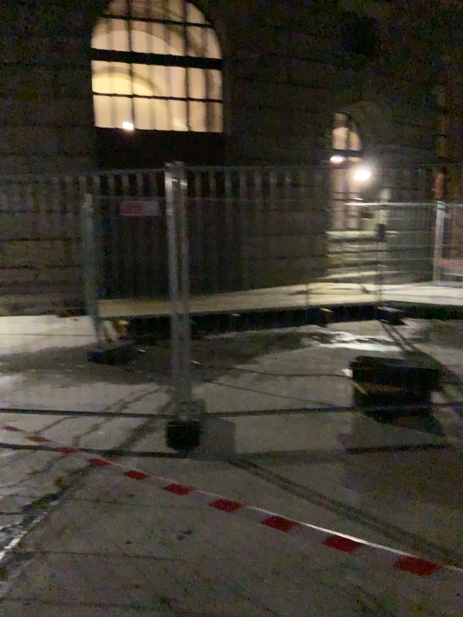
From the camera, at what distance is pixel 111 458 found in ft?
11.0

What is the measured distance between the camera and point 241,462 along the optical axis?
10.7ft

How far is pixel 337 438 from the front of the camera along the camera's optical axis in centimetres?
358

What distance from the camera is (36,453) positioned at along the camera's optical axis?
3471 mm

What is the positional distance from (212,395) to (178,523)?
77.7 inches

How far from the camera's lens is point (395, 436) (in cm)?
357

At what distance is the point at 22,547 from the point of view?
241 centimetres

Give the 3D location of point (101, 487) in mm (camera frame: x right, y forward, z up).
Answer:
(-750, 2980, -1075)

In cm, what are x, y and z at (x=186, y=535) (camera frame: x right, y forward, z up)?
(-22, 247, -112)

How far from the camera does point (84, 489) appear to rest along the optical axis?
2.96 meters

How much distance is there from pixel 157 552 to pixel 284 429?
1612 mm

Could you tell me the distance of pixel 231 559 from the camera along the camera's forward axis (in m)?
2.27

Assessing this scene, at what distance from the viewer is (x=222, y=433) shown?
376 cm

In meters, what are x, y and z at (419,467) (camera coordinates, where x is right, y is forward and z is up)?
(1.15, 3.12, -1.01)
